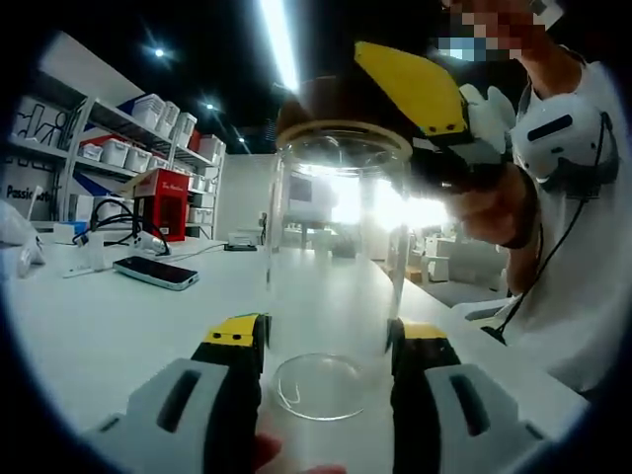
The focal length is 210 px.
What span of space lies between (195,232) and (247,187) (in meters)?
1.607

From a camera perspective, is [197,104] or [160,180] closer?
[160,180]

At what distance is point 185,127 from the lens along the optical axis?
2023 mm

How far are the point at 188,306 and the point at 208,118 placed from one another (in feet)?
12.836

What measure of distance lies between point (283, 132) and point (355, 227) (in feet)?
0.181

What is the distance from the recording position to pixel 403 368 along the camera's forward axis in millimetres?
69

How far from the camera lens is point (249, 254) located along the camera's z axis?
599mm

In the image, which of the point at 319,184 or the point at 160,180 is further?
the point at 160,180

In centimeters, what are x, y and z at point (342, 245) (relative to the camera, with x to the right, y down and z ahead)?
(0.8, 0.6, 8.7)

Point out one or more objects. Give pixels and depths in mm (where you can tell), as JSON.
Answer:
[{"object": "dark phone", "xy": [155, 272], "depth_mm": 248}, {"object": "red box", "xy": [163, 202], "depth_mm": 575}, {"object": "white table", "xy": [109, 326]}, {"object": "person", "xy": [563, 247]}, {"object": "round brown wooden lid", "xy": [326, 109], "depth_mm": 78}, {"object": "clear glass can", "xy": [336, 286]}]

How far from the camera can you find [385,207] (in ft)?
0.293

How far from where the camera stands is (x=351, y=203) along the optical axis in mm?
86

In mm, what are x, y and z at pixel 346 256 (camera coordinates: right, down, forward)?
(10, 10, 87)

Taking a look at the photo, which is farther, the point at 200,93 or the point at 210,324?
the point at 200,93

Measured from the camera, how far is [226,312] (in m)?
0.207

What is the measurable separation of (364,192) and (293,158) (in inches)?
1.38

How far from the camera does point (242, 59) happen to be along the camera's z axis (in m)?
1.791

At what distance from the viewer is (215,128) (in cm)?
321.1
